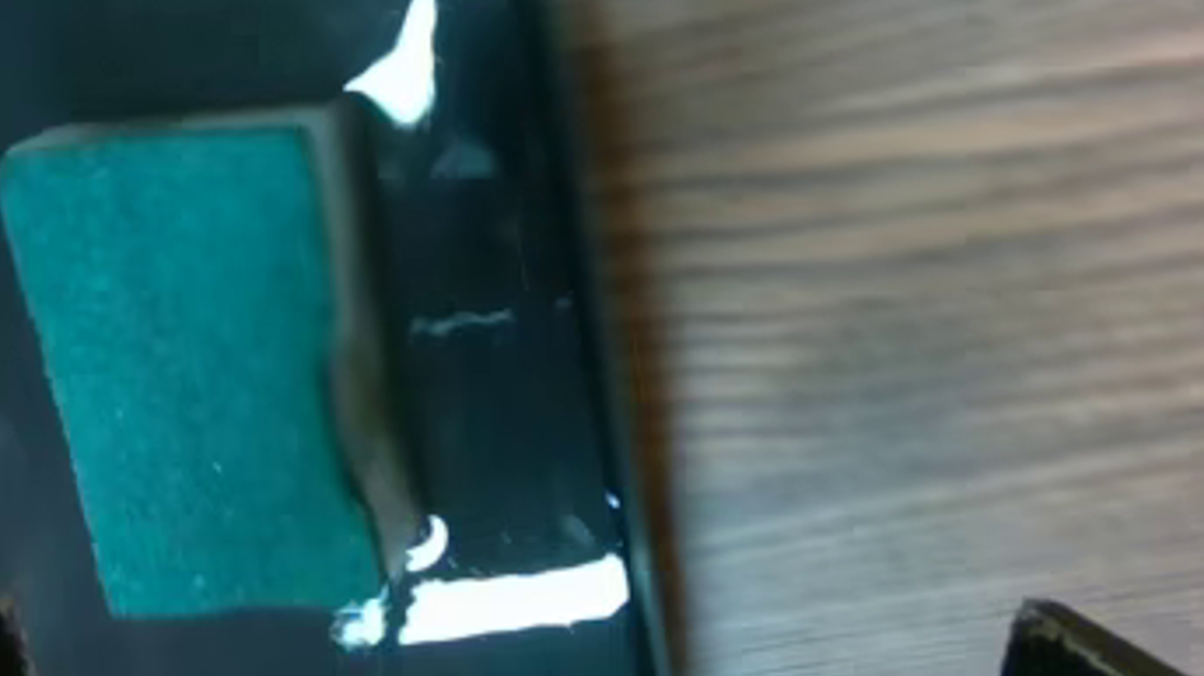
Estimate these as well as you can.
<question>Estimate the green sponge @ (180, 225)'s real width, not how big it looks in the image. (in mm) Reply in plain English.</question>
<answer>Close to 55 mm.</answer>
